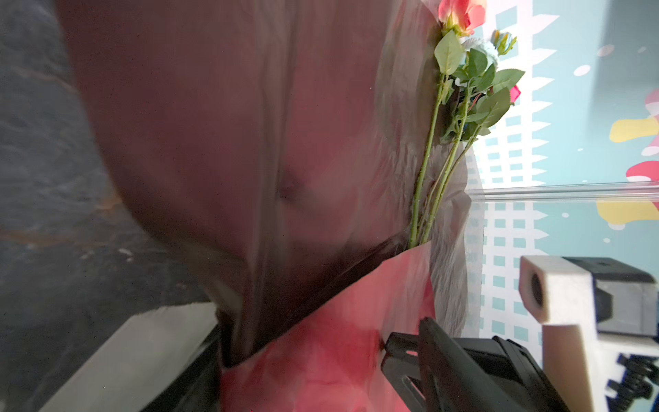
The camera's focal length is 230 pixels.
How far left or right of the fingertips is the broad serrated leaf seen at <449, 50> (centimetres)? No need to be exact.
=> 18 right
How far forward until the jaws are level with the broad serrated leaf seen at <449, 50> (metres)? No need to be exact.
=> 0.33
